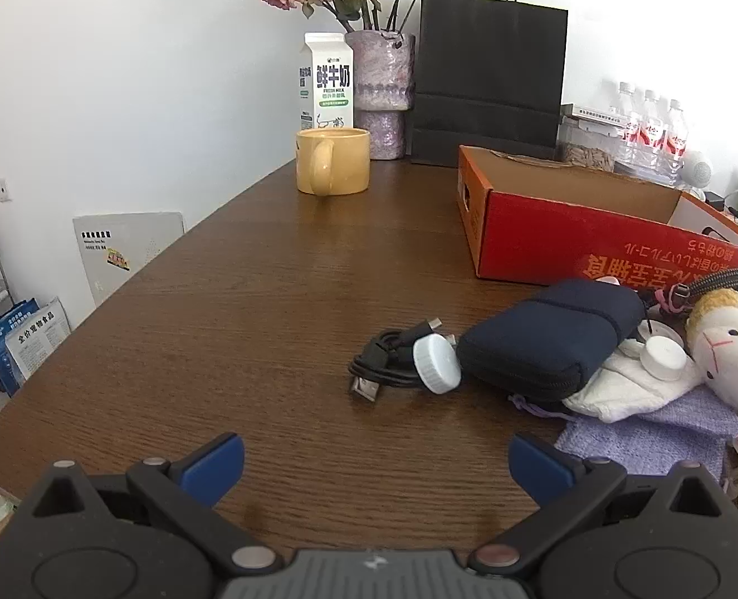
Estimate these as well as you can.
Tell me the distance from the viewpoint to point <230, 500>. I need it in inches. 6 in
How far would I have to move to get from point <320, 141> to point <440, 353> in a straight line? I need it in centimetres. 35 cm
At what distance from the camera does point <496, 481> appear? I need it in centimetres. 16 cm
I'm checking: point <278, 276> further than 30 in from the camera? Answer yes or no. no
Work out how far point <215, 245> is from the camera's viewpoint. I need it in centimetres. 37 cm
